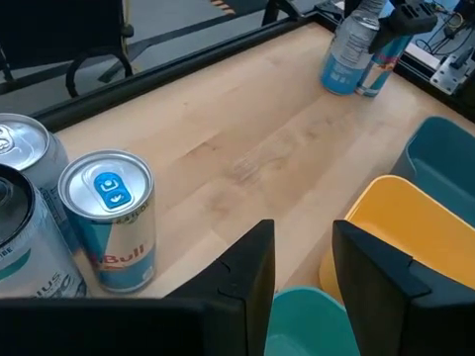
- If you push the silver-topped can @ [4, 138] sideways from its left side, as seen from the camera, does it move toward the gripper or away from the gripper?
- toward the gripper
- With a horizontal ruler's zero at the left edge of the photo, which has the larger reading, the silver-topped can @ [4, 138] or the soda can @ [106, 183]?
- the soda can
